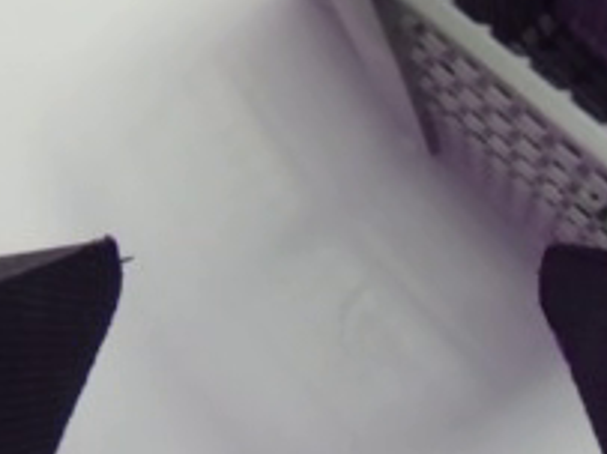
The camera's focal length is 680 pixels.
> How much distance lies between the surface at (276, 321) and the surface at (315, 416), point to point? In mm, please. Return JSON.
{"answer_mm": 31}
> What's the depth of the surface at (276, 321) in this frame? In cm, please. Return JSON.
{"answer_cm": 20.3}
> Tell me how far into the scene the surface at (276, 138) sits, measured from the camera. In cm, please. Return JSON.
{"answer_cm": 21.3}
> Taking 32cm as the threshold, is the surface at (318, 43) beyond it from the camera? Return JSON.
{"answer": false}
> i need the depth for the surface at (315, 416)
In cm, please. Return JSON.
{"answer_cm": 19.5}
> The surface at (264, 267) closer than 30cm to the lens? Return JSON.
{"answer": true}
